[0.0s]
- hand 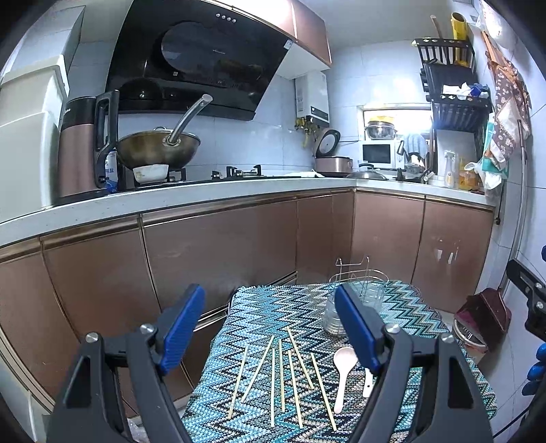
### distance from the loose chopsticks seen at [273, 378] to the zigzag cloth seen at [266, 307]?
about 0.8 feet

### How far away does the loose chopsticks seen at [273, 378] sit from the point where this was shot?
about 1.1 feet

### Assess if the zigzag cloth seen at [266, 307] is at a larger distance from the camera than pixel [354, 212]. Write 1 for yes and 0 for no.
0

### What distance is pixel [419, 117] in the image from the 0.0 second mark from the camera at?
about 4.0 feet

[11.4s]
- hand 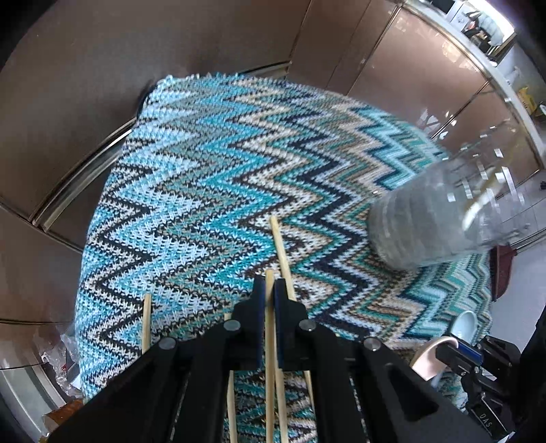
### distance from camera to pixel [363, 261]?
about 0.6 feet

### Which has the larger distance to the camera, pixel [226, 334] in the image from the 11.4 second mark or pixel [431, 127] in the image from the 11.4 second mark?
pixel [431, 127] in the image from the 11.4 second mark

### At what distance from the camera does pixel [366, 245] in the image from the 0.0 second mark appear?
about 4.0 feet

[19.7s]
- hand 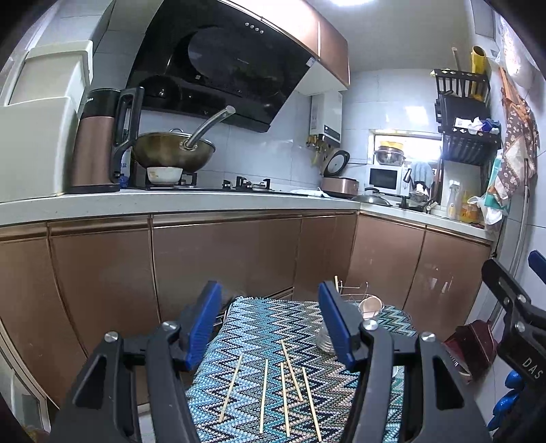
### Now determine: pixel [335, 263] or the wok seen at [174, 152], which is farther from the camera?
pixel [335, 263]

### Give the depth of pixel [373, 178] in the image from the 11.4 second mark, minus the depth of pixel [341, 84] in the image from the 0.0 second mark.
-4.5 feet

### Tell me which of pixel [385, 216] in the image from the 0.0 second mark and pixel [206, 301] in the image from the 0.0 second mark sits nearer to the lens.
pixel [206, 301] in the image from the 0.0 second mark

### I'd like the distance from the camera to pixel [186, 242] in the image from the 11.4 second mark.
about 0.5 feet

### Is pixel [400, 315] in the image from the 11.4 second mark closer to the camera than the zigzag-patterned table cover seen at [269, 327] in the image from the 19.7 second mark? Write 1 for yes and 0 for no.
1

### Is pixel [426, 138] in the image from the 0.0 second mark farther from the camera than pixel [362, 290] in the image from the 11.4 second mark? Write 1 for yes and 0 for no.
1

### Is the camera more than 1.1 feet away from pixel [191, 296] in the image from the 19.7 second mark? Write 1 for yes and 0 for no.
1

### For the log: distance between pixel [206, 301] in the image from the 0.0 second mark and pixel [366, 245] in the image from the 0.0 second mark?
about 3.4 feet

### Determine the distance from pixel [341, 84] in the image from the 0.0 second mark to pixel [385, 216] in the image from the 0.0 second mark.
about 4.6 feet

